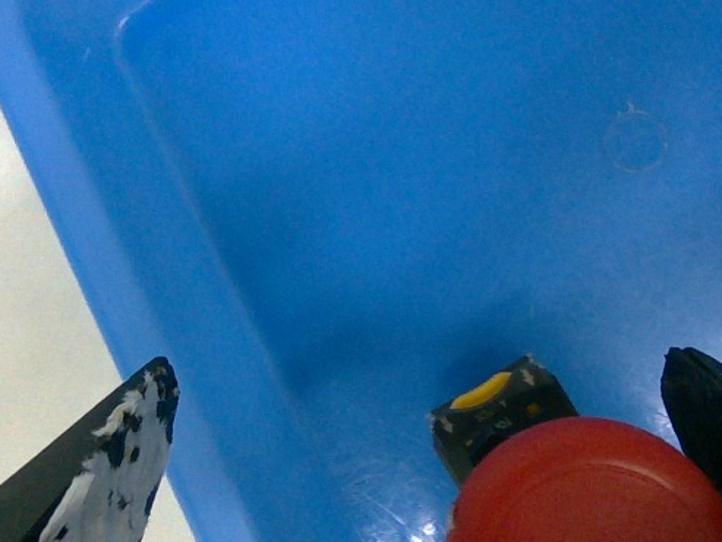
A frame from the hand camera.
[request] Relative to the gripper, is the red button @ (585, 498) on the left? (Y/N)
[reply] N
